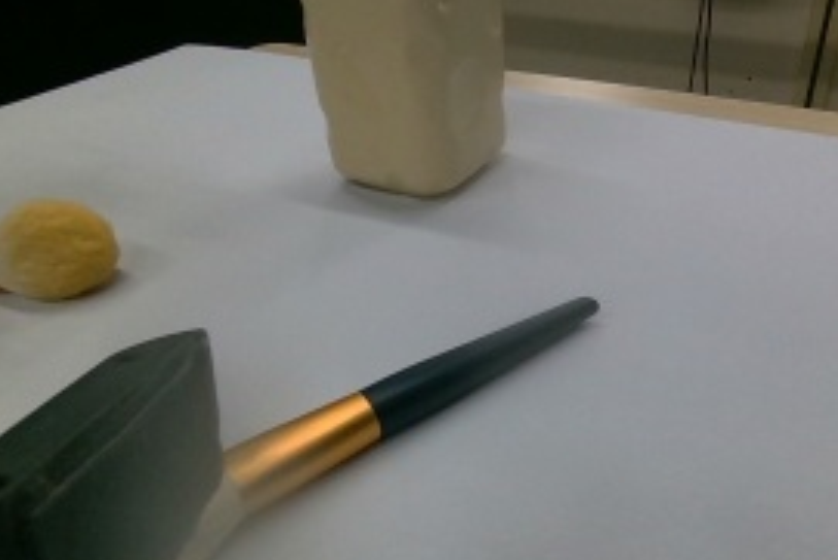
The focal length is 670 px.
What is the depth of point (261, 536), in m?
0.194
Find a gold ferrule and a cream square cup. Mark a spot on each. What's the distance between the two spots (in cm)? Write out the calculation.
Gold ferrule: at (292, 453), depth ≈ 20.1 cm
Cream square cup: at (403, 4), depth ≈ 29.5 cm
Gap in the image plane ≈ 17.8 cm
Depth gap = 29.5 - 20.1 = 9.4 cm
Total distance = sqrt(gap in the image plane^2 + depth gap^2) = sqrt(17.8^2 + 9.4^2) = 20.1 cm
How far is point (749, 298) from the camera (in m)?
0.270
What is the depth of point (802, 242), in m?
0.301
